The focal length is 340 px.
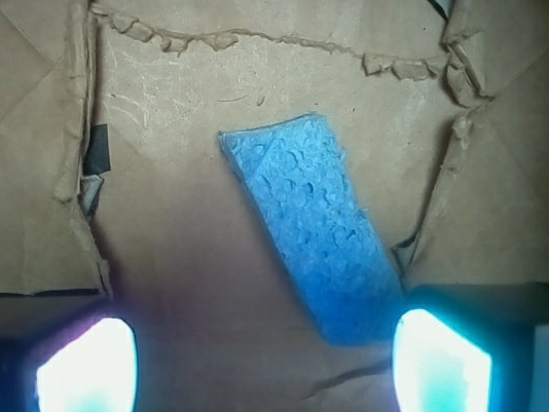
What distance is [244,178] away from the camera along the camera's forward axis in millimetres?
87

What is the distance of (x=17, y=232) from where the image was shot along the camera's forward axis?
0.301ft

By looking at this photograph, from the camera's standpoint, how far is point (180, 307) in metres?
0.101

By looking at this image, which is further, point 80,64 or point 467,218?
point 467,218

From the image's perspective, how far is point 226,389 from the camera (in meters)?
0.107

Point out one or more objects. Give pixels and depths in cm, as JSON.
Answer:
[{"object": "flat rectangular light-blue sponge", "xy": [314, 224], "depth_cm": 8.8}]

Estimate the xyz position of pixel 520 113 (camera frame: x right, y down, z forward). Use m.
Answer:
(0.077, -0.029, 0.105)

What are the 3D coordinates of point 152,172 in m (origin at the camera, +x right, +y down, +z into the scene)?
(-0.035, -0.010, 0.095)

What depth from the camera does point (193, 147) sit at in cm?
9.6

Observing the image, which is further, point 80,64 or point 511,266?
point 511,266

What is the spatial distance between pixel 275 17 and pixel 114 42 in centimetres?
4.6

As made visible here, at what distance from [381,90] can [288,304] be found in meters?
0.070

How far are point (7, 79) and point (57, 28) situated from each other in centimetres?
2.0

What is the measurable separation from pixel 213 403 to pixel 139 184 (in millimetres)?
74

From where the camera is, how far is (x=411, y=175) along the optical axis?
10.5cm

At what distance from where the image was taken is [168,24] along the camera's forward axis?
0.297 ft

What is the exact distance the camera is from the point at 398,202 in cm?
10.5
